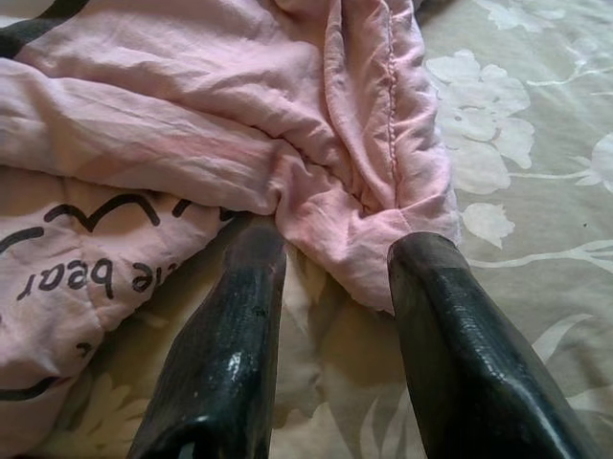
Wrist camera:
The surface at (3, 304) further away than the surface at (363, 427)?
no
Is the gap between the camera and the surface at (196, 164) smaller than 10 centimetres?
no
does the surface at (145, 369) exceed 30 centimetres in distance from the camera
no
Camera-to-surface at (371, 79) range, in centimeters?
20.4 centimetres
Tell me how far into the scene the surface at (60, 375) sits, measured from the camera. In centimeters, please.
16.6 centimetres
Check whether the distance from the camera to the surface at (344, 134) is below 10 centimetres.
no
